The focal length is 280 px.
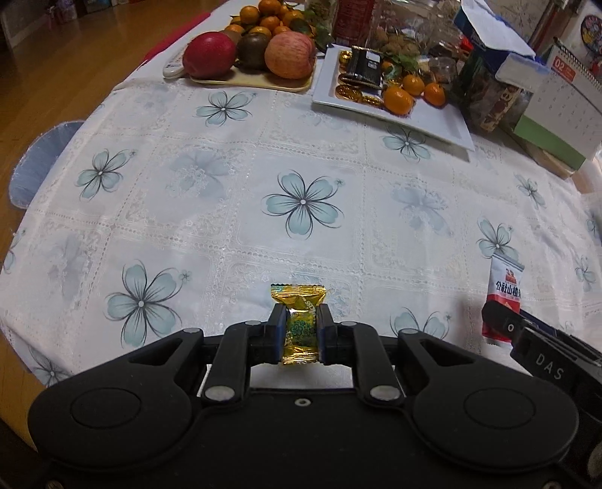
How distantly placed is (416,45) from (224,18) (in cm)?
46.1

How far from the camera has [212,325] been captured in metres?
0.217

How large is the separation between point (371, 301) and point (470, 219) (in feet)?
0.591

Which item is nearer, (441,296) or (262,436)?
(262,436)

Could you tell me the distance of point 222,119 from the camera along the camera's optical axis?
1.059ft

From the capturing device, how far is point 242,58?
13.92 inches

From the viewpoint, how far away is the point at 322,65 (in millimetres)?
383

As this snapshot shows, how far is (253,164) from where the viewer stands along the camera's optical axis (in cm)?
29.5

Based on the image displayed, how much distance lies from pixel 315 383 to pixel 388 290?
0.107 m

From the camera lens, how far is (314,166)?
30.3cm

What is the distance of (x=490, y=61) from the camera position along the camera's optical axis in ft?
0.900

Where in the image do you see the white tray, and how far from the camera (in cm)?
[433,124], 37.4 cm

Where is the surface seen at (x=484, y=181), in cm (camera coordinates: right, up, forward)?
(26.4, 9.3, 34.2)

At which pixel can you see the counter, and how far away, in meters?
[339,226], 0.274 meters

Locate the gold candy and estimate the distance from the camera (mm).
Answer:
(298, 324), 151 mm

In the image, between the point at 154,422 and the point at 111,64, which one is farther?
the point at 111,64

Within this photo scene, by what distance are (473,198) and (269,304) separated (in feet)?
0.960

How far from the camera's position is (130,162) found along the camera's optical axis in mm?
278

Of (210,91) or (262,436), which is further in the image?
(210,91)

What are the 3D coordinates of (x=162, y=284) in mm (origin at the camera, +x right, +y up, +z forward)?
(-125, -34, 225)
